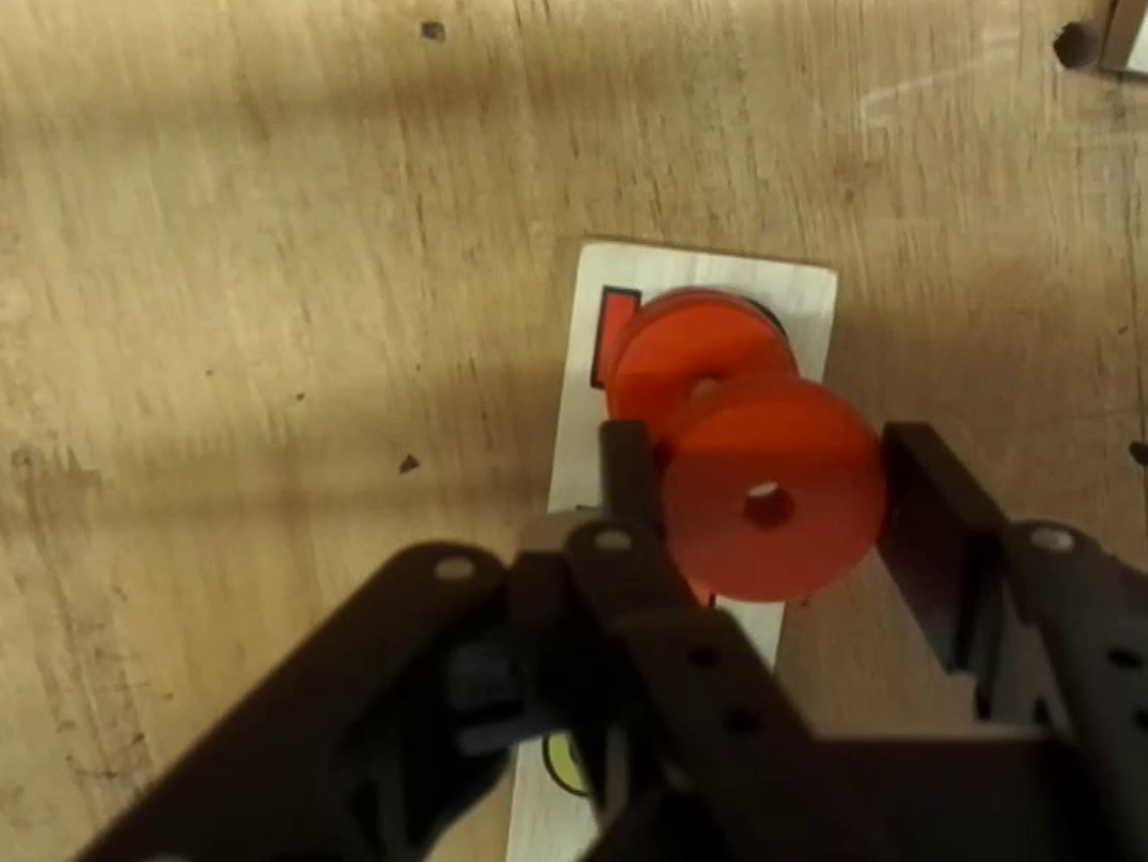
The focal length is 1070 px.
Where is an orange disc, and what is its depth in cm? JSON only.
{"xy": [769, 452], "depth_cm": 16.5}
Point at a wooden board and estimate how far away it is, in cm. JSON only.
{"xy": [627, 271], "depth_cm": 22.8}
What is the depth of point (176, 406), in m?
0.233
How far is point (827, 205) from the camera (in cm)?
22.7
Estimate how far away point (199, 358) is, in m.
0.231
